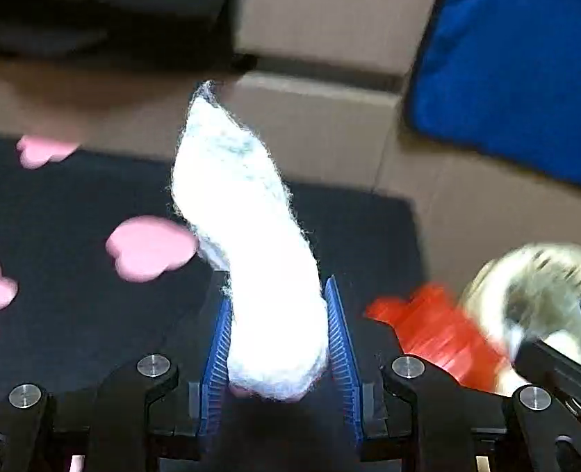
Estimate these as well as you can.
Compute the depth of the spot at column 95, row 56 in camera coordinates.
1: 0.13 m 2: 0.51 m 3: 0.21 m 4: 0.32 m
4
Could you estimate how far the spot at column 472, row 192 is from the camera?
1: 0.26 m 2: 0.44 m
2
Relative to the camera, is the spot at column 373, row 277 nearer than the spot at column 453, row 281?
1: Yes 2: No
1
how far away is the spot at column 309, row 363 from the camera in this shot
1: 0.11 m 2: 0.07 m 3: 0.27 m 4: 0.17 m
1
